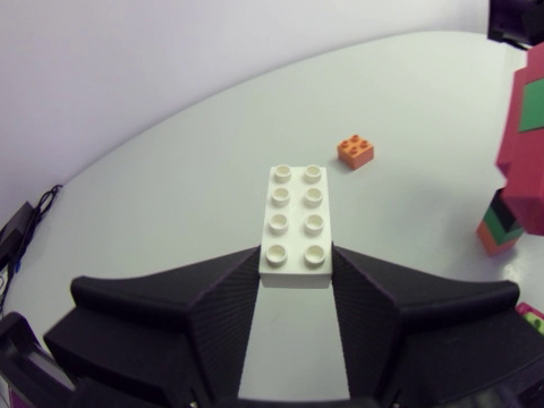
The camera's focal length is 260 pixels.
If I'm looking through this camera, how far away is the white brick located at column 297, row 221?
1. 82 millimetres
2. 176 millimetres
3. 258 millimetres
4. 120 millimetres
4
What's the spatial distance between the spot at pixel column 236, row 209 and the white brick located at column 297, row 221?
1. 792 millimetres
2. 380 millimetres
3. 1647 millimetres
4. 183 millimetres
4
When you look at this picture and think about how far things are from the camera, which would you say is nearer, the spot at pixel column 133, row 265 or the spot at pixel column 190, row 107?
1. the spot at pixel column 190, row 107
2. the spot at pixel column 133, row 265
2
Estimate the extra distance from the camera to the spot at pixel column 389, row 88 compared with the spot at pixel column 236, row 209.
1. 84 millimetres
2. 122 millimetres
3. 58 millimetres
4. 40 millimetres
1
